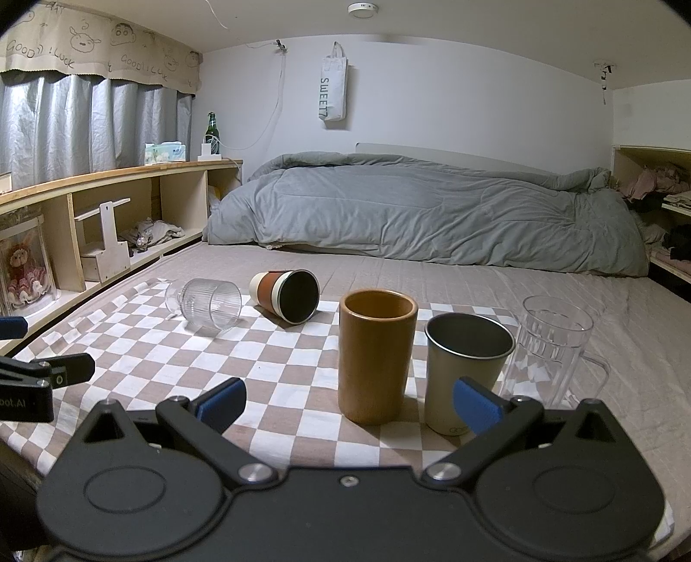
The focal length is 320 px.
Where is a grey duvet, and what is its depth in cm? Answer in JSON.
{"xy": [382, 205], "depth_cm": 111.7}
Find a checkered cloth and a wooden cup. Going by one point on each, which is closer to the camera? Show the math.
Checkered cloth: pixel (150, 356), depth ≈ 37.6 cm
Wooden cup: pixel (378, 320), depth ≈ 25.7 cm
Comparison: 25.7 < 37.6
Closer: wooden cup
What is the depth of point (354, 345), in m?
0.273
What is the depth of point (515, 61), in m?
1.090
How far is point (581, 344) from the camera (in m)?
0.231
